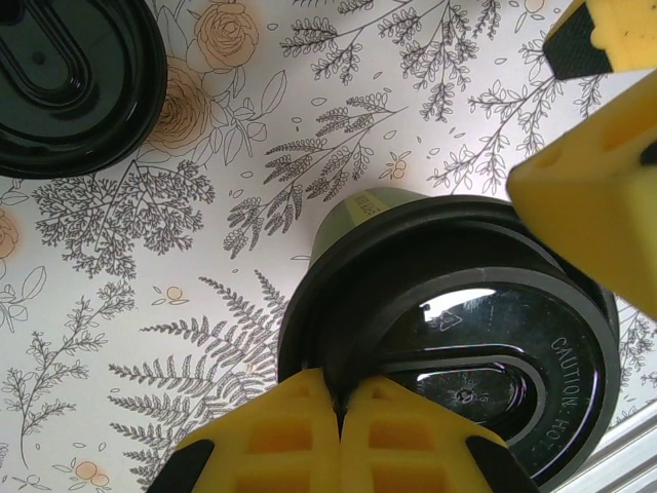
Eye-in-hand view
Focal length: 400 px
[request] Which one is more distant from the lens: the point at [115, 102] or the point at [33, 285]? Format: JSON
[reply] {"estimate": "point at [33, 285]"}
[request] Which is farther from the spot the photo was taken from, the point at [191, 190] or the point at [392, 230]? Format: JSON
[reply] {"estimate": "point at [191, 190]"}
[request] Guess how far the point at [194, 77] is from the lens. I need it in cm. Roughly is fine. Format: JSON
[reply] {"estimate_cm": 18}
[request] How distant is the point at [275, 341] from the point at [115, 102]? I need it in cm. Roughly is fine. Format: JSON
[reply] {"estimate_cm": 14}
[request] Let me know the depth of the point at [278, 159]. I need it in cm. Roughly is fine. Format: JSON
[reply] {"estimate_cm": 19}
